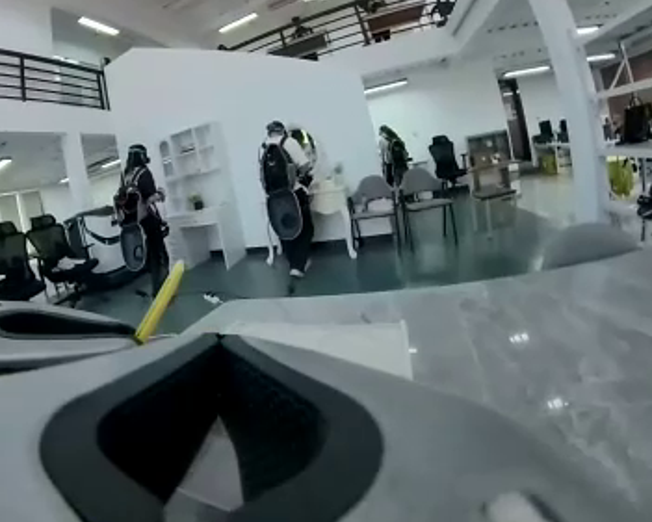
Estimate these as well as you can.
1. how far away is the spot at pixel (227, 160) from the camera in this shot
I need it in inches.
130.6 inches
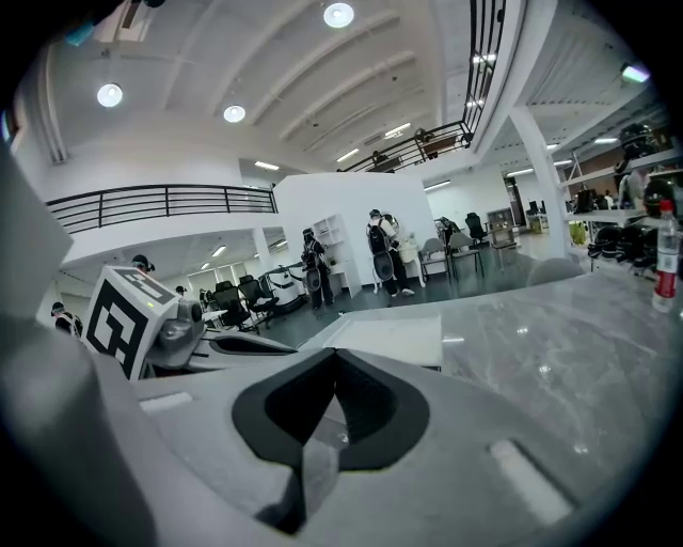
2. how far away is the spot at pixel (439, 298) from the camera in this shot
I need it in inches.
82.0 inches
